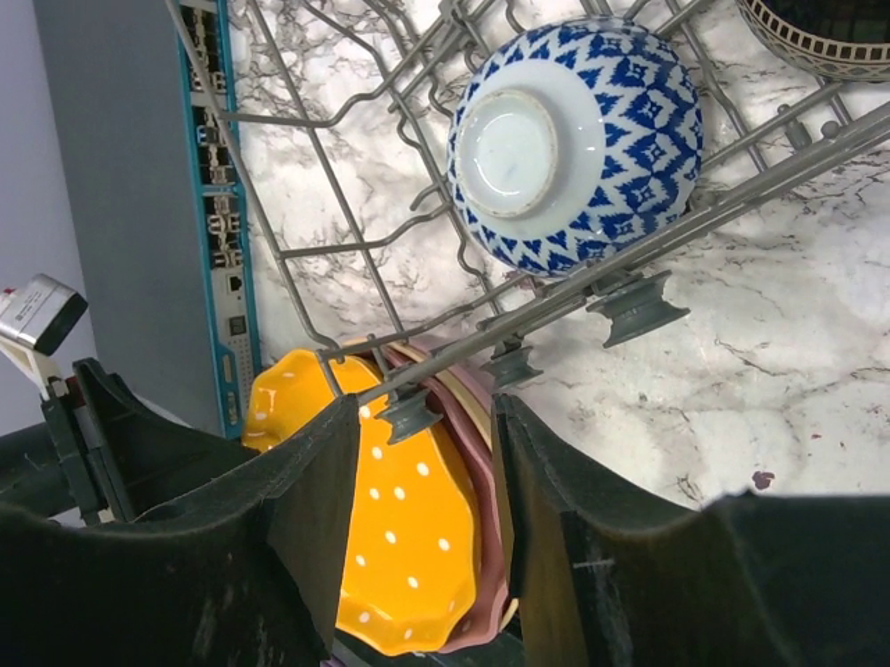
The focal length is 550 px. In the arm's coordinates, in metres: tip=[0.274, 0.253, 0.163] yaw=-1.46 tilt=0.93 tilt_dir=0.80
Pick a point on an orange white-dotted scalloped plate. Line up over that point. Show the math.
Orange white-dotted scalloped plate: pixel (412, 548)
Spot straight below the gripper: (640, 328)
Gap right in the image ≈ -0.111 m
Gap up in the image ≈ -0.137 m
Image right, in the arm's axes = (cos(yaw), sin(yaw)) = (cos(-1.46), sin(-1.46)) = (0.111, -0.994)
Image up, in the arm's axes = (-sin(yaw), cos(yaw)) = (0.994, 0.111)
Move = gap right × image right + gap up × image up = -0.111 × (0.111, -0.994) + (-0.137) × (0.994, 0.111) = (-0.148, 0.095) m
Target = tip + move = (0.274, 0.253) + (-0.148, 0.095) = (0.126, 0.348) m
Distance to move = √((-0.148)² + 0.095²) = 0.176 m
Lined up to begin with (within 0.02 m)? 0.176 ≥ 0.02, so no
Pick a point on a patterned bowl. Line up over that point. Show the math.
Patterned bowl: pixel (576, 139)
Spot straight below the gripper: (640, 328)
Gap right in the image ≈ -0.005 m
Gap up in the image ≈ 0.080 m
Image right, in the arm's axes = (cos(yaw), sin(yaw)) = (cos(-1.46), sin(-1.46)) = (0.111, -0.994)
Image up, in the arm's axes = (-sin(yaw), cos(yaw)) = (0.994, 0.111)
Move = gap right × image right + gap up × image up = -0.005 × (0.111, -0.994) + 0.080 × (0.994, 0.111) = (0.079, 0.014) m
Target = tip + move = (0.274, 0.253) + (0.079, 0.014) = (0.353, 0.267) m
Distance to move = √(0.079² + 0.014²) = 0.080 m
Lined up to begin with (within 0.02 m)? 0.080 ≥ 0.02, so no
